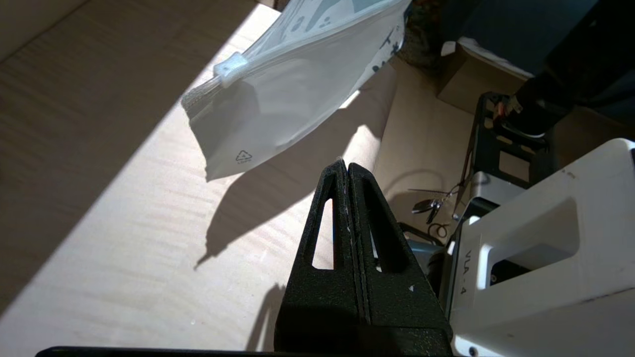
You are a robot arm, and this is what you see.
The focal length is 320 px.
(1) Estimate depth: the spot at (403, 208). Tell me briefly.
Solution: The camera is 127.5 centimetres from the spot at (403, 208).
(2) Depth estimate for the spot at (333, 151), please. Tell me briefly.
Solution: About 33.7 centimetres from the camera.
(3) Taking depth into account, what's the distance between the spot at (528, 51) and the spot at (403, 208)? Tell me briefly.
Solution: Somewhere around 79.6 centimetres.
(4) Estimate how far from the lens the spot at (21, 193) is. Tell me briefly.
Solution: That's 24.3 centimetres.
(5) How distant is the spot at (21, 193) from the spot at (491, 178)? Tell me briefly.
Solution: Close to 58.3 centimetres.
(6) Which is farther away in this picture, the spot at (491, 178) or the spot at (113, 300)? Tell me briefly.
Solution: Probably the spot at (491, 178).
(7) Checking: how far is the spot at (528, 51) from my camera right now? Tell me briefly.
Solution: The camera is 126.5 centimetres from the spot at (528, 51).
